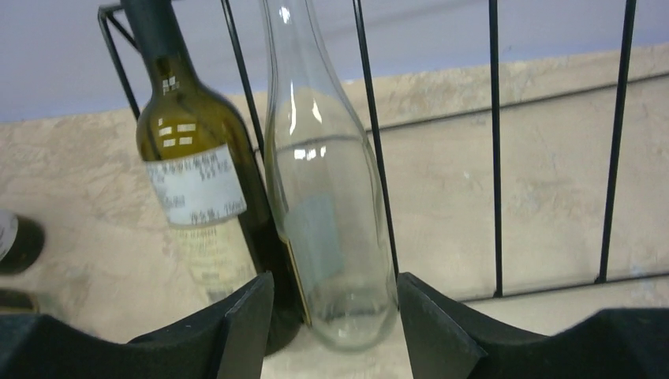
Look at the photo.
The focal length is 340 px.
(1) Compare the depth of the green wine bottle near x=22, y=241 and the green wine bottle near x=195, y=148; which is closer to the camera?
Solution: Going with the green wine bottle near x=195, y=148.
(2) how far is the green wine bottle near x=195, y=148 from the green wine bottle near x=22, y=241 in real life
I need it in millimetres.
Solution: 329 millimetres or so.
